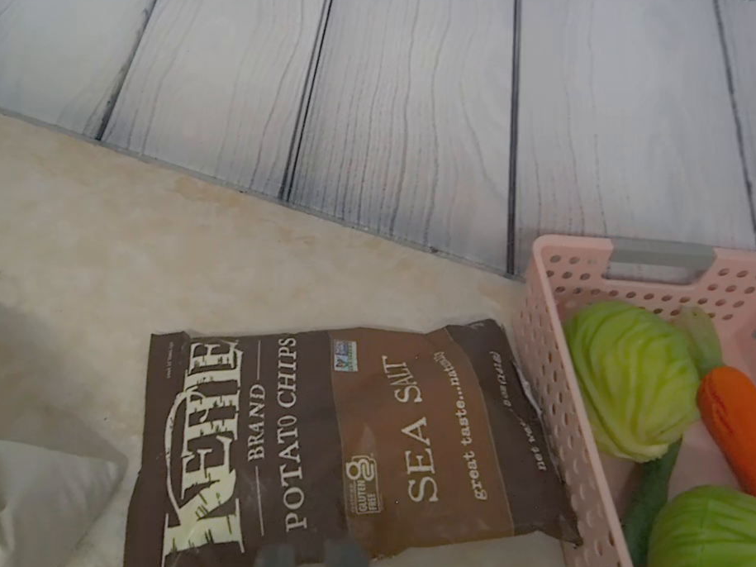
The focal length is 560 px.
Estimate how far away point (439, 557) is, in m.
0.35
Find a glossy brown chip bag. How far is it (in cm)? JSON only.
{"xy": [373, 435], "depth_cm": 34.8}
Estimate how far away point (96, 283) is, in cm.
46.4
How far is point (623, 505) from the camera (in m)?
0.37
